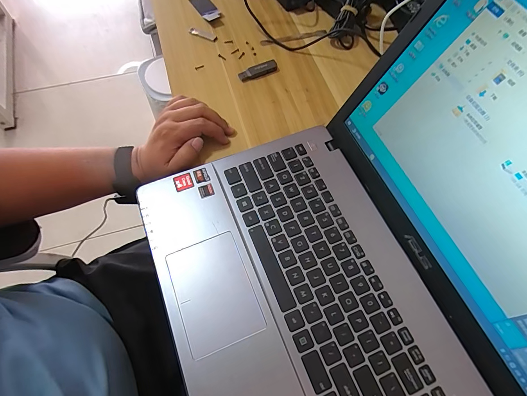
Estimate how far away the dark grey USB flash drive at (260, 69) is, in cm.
45.0
